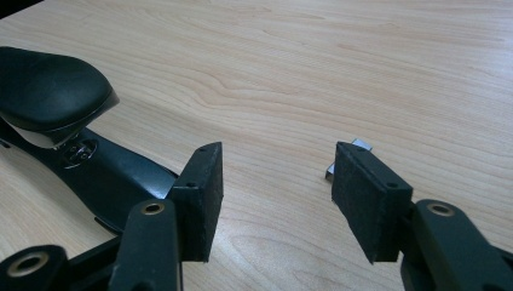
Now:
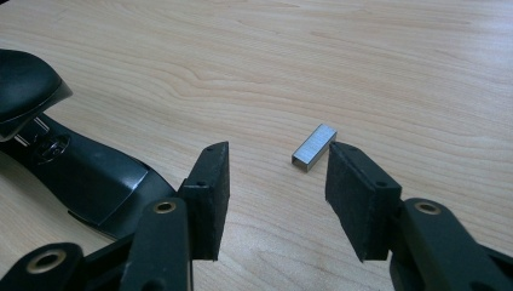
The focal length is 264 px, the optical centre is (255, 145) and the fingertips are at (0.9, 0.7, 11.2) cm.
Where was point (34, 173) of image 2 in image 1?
[61, 178]
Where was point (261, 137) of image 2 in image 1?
[292, 150]
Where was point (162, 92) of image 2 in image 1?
[188, 100]
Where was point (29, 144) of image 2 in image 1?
[59, 148]
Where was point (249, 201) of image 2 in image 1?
[281, 216]
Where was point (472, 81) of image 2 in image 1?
[510, 100]
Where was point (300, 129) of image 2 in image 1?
[331, 143]
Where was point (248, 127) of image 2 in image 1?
[278, 139]
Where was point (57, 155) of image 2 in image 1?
[84, 160]
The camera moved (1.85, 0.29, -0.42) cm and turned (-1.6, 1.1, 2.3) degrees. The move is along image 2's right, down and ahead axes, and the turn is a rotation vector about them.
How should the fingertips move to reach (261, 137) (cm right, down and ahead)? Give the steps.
Match in image 1: (292, 150)
Lens distortion: small
With the camera's turn undone = (292, 150) rotated by (1.6, -1.1, -2.3) degrees = (287, 141)
Shift in x = 287 − 261 = 26 px
Pixels from centre = 287 − 255 = 32 px
Depth = (focal length × move right − pixels from centre × move ahead) ÷ shift = (264 × 1.85 − 32 × (-0.42)) ÷ 26 = (488.4 − (-13.44)) ÷ 26 = 501.84 ÷ 26 = 19.3 cm
Right of the camera = (x − centre x) × depth ÷ focal length = (261 − 255) × 19.3 ÷ 264 = 0.4 cm
Down from the camera = (y − centre y) × depth ÷ focal length = (137 − 145) × 19.3 ÷ 264 = -0.6 cm
Offset = (right, down, depth) − fingertips = (0.4, -0.6, 19.3) − (0.9, 0.7, 11.2) = (-0.5, -1.3, 8.1) cm
Would the fingertips close on that exact spot? no
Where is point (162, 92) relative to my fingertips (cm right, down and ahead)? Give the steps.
Match in image 1: (188, 100)
Lens distortion: small
With the camera's turn undone = (188, 100) rotated by (1.6, -1.1, -2.3) degrees = (180, 95)
Shift in x = 180 − 162 = 18 px
Pixels from centre = 180 − 255 = -75 px
Depth = (focal length × move right − pixels from centre × move ahead) ÷ shift = (264 × 1.85 − (-75) × (-0.42)) ÷ 18 = (488.4 − 31.5) ÷ 18 = 456.9 ÷ 18 = 25.4 cm
Right of the camera = (x − centre x) × depth ÷ focal length = (162 − 255) × 25.4 ÷ 264 = -8.9 cm
Down from the camera = (y − centre y) × depth ÷ focal length = (92 − 145) × 25.4 ÷ 264 = -5.1 cm
Offset = (right, down, depth) − fingertips = (-8.9, -5.1, 25.4) − (0.9, 0.7, 11.2) = (-9.8, -5.8, 14.2) cm
Would the fingertips close on that exact spot? no
